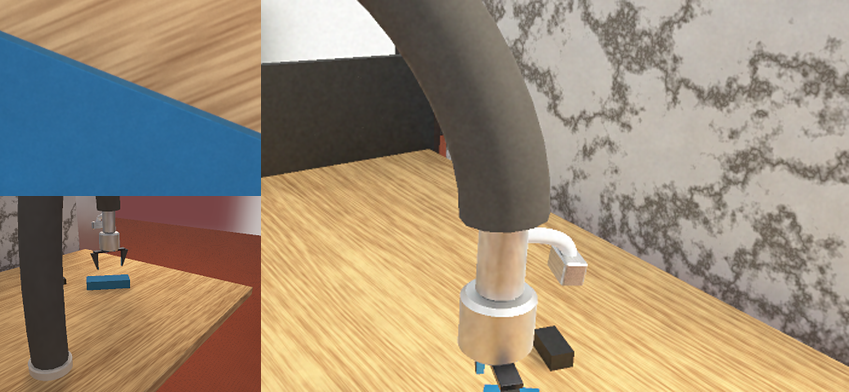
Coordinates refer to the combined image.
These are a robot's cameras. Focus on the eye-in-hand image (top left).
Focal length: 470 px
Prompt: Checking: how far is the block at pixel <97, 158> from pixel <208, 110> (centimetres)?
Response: 5.8

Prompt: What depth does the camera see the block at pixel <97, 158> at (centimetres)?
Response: 16.9

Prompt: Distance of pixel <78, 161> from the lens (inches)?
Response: 6.6

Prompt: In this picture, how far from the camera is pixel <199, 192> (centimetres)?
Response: 17.4

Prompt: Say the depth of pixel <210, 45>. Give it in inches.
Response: 7.8

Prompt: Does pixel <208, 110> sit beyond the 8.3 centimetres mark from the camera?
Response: yes

